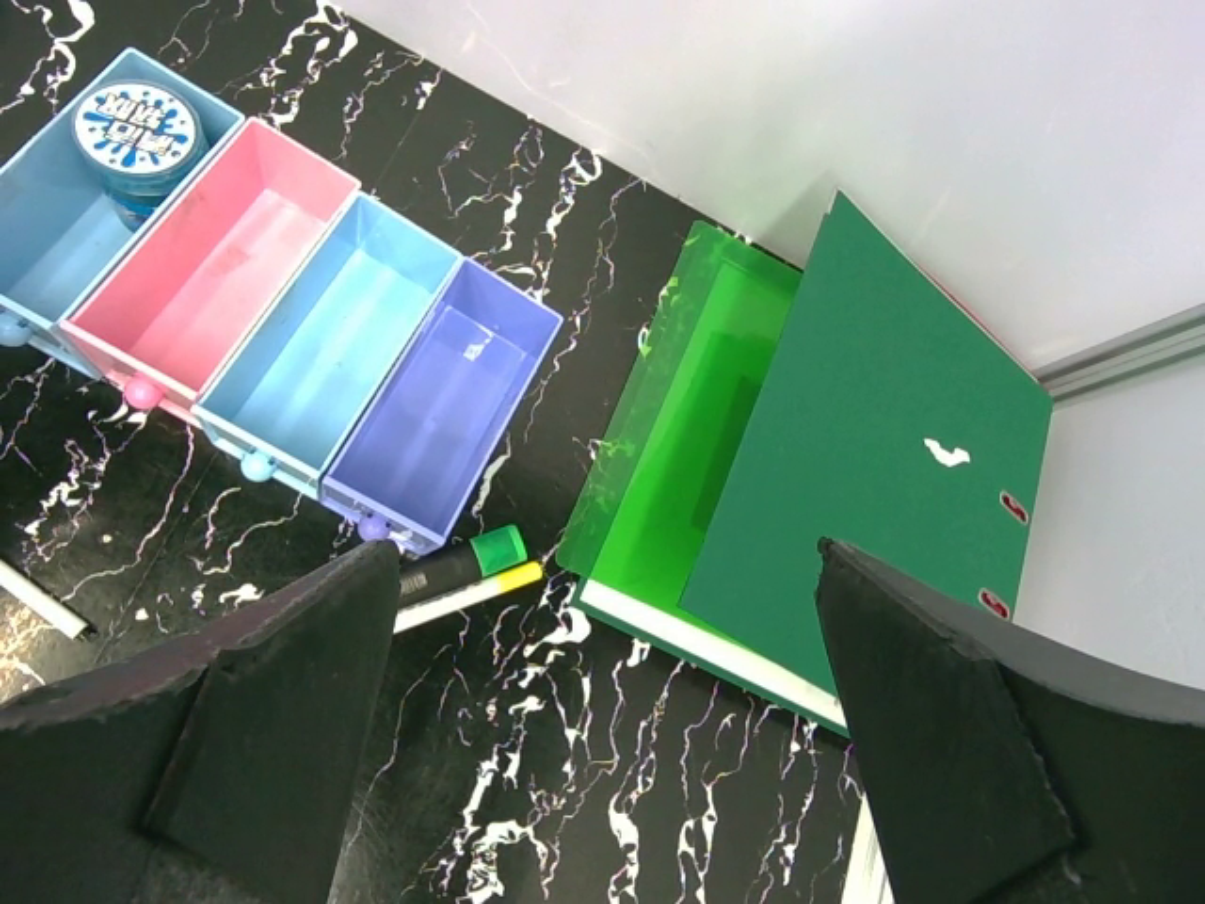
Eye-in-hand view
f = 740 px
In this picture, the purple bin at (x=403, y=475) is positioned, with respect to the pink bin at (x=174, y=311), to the right.
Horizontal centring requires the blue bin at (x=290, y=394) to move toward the right.
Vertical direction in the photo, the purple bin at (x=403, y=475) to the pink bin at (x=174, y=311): up.
